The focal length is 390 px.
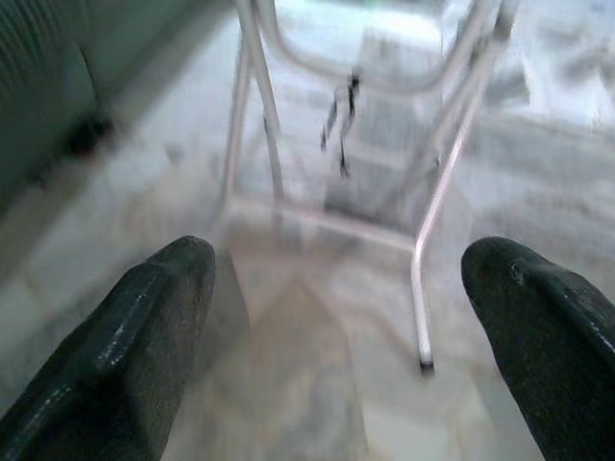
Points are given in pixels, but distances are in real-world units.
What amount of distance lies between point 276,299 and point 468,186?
1.963ft

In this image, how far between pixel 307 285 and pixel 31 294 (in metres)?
0.575

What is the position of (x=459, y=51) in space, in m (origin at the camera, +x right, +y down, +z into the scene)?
(0.191, -0.220, 0.487)

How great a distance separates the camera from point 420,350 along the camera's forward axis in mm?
768

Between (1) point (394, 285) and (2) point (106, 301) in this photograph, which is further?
(1) point (394, 285)

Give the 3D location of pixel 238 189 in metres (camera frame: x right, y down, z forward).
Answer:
(-0.156, -0.086, 0.898)

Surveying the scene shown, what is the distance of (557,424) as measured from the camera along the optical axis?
7.0 centimetres

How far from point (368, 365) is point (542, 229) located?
580 millimetres

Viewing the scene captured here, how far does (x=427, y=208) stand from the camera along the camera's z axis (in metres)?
0.725

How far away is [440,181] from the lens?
2.205 feet

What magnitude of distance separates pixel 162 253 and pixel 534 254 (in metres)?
0.084

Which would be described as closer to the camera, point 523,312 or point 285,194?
point 523,312

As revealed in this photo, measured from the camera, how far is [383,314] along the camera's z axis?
0.832 meters

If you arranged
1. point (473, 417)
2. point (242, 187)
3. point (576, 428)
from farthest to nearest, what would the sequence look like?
point (242, 187) > point (473, 417) > point (576, 428)

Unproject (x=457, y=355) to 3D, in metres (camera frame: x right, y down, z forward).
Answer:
(0.309, 0.263, 0.796)

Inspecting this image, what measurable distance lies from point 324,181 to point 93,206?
55.8 cm

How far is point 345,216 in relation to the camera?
95.9 centimetres

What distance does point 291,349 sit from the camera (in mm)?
788

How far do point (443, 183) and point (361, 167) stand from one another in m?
0.397

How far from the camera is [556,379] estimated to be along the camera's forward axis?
0.225ft

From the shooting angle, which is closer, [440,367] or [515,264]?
[515,264]

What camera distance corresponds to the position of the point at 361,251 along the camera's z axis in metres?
0.907

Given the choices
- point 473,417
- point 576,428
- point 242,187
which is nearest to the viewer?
point 576,428
